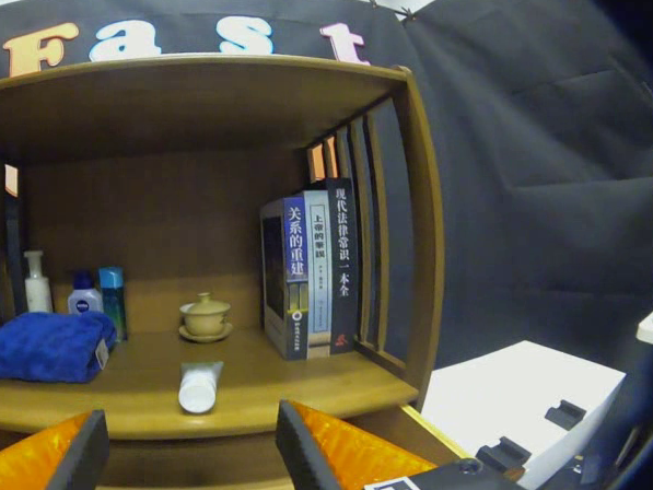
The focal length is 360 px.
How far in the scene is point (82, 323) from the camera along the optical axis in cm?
41.9

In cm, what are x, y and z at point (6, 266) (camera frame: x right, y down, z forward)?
(-49.5, 3.1, 39.7)

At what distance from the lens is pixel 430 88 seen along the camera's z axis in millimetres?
1228

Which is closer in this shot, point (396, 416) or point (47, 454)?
point (47, 454)

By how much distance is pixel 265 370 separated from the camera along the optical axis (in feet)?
1.448

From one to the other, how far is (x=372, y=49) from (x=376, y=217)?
1.032 m

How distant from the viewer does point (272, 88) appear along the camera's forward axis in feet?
1.218

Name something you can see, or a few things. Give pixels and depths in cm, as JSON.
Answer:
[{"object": "countertop", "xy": [311, 387], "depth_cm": 39.3}]

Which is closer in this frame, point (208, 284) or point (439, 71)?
point (208, 284)

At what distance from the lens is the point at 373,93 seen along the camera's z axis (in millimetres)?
412

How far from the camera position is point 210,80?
0.328 meters

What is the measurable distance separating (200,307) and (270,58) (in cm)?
44.4

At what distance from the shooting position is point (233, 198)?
2.106 feet

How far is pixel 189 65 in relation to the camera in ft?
0.933

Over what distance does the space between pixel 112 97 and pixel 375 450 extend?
42.2cm

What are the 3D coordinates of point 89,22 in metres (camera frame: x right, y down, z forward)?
(-0.708, -0.956, 0.830)

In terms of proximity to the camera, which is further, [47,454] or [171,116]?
[171,116]

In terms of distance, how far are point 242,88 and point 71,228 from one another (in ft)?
1.456
